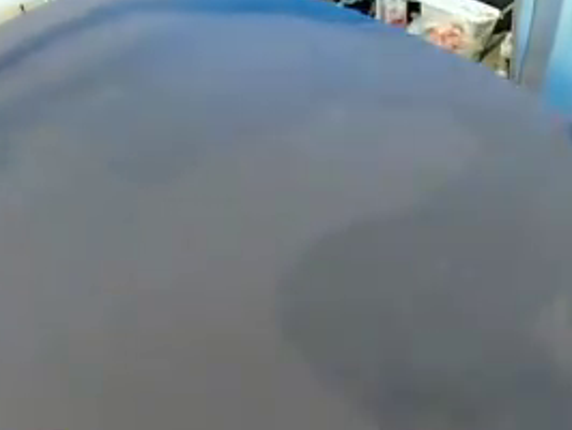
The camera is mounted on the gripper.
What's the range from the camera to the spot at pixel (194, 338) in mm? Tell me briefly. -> Close to 259 mm.
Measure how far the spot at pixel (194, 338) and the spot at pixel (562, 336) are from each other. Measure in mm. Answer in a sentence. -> That's roughly 235 mm.
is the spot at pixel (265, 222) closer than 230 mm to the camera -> no
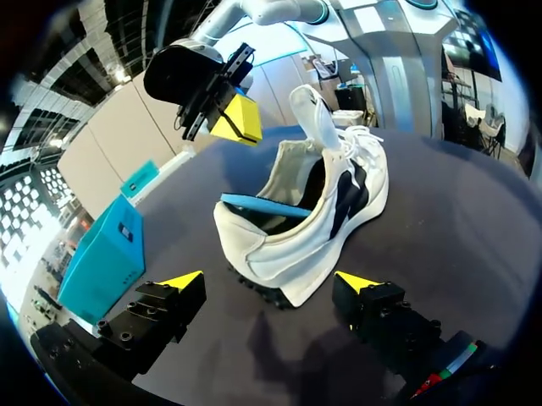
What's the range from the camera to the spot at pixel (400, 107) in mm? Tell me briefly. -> Close to 458 mm.
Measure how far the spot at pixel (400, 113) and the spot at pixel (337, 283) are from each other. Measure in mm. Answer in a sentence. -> That's roughly 720 mm.
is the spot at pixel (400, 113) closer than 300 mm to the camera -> no
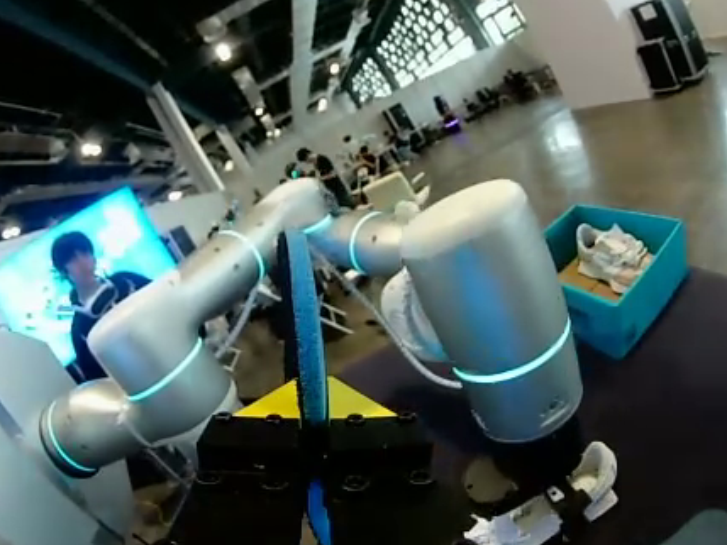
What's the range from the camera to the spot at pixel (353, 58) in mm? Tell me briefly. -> Close to 7584 mm.
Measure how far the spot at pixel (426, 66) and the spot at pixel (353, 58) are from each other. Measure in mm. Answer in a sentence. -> That's roughly 1794 mm.
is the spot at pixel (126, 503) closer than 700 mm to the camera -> yes
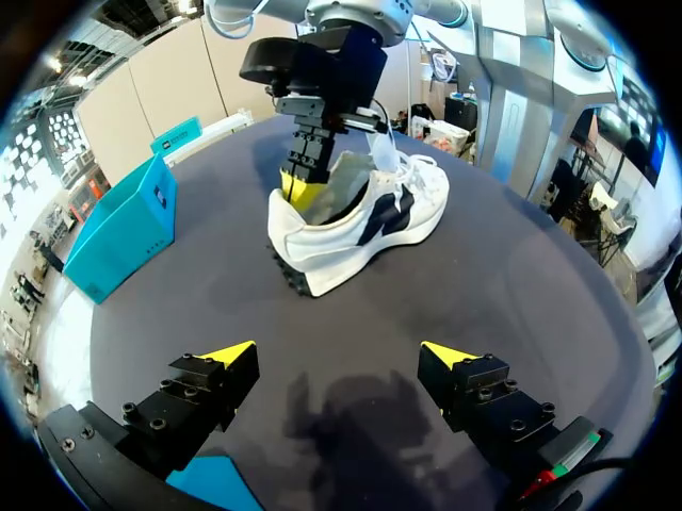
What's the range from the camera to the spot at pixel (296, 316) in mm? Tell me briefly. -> Close to 254 mm.
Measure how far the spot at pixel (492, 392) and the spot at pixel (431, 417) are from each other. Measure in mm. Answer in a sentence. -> That's roughly 159 mm.
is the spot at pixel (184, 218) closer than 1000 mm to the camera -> yes
